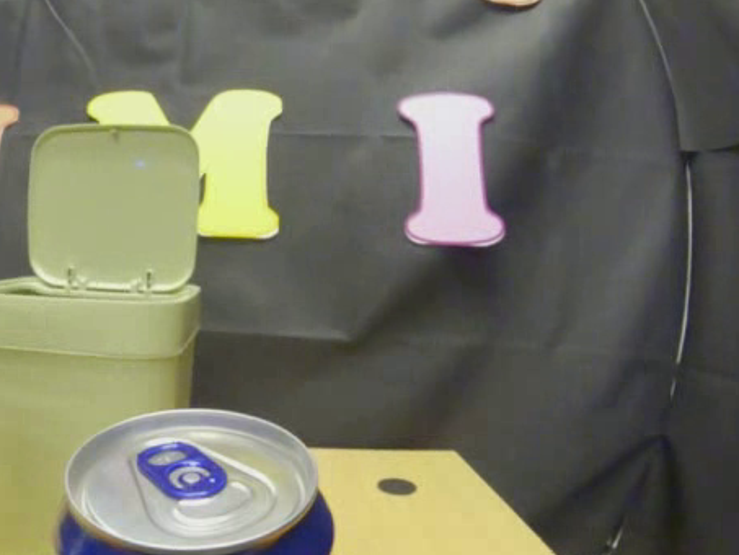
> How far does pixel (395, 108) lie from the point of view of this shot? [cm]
Pixel (395, 108) sits about 85.8 centimetres away.
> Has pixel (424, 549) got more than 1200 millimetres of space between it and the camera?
No
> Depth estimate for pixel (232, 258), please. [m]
The camera is 0.826 metres from pixel (232, 258).
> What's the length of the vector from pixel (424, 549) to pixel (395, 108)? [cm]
Best guess: 74.6 centimetres.
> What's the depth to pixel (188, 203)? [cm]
Somewhere near 51.9 centimetres.
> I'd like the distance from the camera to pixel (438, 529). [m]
Maybe 0.560 metres.
